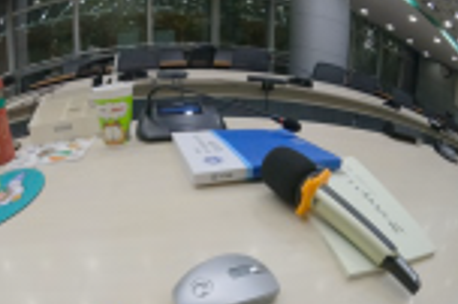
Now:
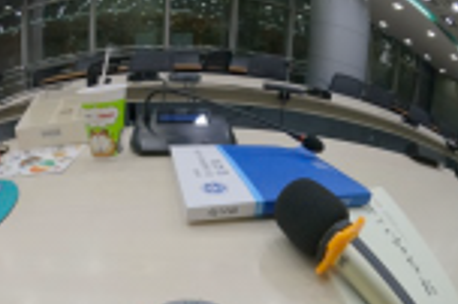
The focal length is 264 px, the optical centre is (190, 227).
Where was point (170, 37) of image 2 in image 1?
[153, 35]
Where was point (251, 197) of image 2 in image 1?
[242, 164]
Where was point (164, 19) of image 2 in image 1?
[146, 18]
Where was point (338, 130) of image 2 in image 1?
[320, 115]
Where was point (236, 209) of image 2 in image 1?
[231, 174]
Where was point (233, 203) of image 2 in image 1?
[229, 169]
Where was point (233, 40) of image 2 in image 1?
[215, 35]
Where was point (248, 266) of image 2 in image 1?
[244, 213]
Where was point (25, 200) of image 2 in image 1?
[50, 183]
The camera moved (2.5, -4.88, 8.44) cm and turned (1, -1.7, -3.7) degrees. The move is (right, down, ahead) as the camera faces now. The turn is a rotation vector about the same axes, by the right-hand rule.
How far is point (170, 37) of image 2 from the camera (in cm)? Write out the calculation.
In image 1: (153, 35)
Lens distortion: too large to triangulate
Depth ≈ 401.8 cm
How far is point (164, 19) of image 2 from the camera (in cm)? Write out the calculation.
In image 1: (146, 18)
Lens distortion: too large to triangulate
Depth ≈ 372.9 cm
